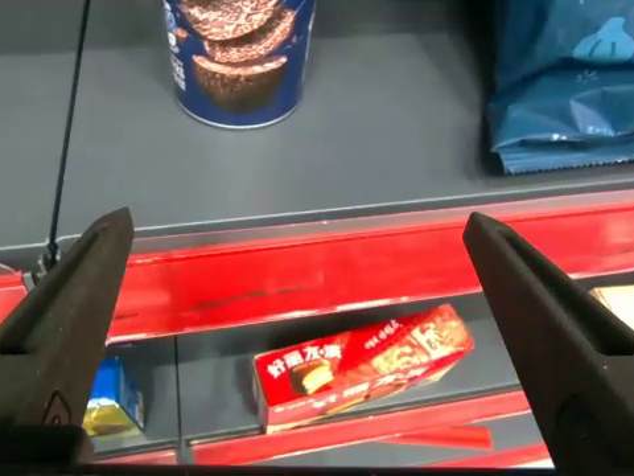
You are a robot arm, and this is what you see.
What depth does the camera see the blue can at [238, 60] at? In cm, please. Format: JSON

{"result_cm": 19.0}

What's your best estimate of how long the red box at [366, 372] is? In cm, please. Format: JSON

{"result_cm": 23.8}

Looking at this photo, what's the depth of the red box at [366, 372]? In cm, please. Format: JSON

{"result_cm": 45.3}

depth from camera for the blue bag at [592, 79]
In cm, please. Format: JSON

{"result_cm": 17.9}

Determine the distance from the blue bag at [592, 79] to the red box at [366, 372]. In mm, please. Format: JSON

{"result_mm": 346}

